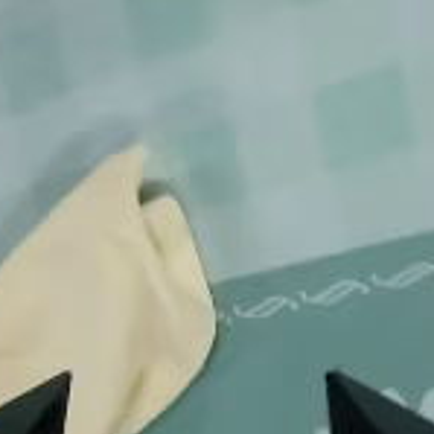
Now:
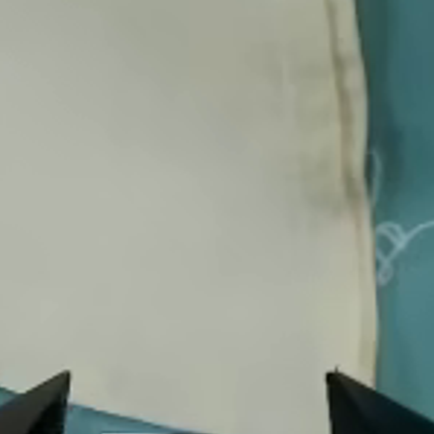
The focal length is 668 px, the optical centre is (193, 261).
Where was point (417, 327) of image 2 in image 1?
out of view
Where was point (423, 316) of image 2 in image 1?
out of view
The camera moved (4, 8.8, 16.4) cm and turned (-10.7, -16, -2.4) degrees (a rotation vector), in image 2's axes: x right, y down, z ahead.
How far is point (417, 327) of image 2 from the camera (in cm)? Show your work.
Same point in image 1: out of view, so can't triangulate
Estimated depth: about 22.1 cm
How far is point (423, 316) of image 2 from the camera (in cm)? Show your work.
Same point in image 1: out of view, so can't triangulate
Estimated depth: about 21.9 cm
